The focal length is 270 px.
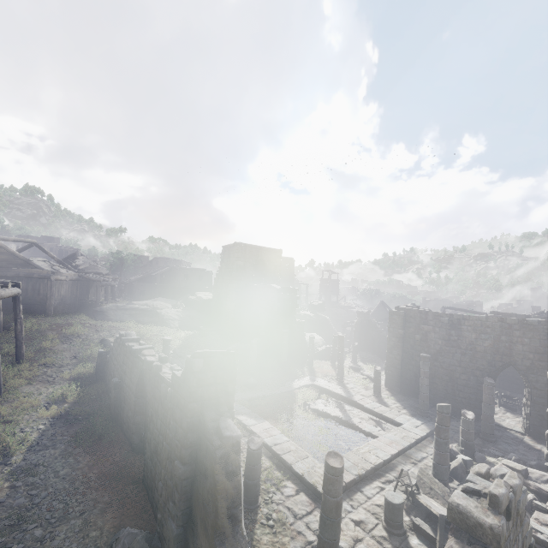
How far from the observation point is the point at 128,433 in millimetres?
12078

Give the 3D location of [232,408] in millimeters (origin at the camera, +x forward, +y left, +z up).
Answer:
(7352, 1114, -3618)

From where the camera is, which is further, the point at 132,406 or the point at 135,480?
the point at 132,406

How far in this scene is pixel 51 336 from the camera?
2159cm

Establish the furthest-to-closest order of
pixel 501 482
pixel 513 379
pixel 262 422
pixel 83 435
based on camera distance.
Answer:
1. pixel 513 379
2. pixel 262 422
3. pixel 83 435
4. pixel 501 482

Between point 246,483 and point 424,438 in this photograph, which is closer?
point 246,483

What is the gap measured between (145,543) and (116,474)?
3.94 m

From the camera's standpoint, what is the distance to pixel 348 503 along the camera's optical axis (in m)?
10.1

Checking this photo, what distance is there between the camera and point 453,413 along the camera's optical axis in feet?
62.2

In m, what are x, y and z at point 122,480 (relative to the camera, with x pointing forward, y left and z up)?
(9.74, 5.40, -7.35)

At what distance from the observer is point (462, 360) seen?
19219 mm

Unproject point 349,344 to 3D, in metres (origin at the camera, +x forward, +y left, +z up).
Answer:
(44.12, -12.20, -11.38)

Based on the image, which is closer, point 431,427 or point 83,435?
point 83,435

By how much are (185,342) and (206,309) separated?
1130 cm

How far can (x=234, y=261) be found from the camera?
1206 inches

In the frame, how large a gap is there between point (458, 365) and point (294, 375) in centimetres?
1214

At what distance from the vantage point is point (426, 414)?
18.0 metres

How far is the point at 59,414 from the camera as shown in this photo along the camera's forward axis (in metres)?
13.3

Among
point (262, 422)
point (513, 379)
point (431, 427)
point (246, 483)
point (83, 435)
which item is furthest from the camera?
point (513, 379)

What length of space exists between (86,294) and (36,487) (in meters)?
28.0

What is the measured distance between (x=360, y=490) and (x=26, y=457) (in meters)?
12.7

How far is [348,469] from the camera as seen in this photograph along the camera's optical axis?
37.9 feet

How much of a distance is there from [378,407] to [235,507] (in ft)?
48.5
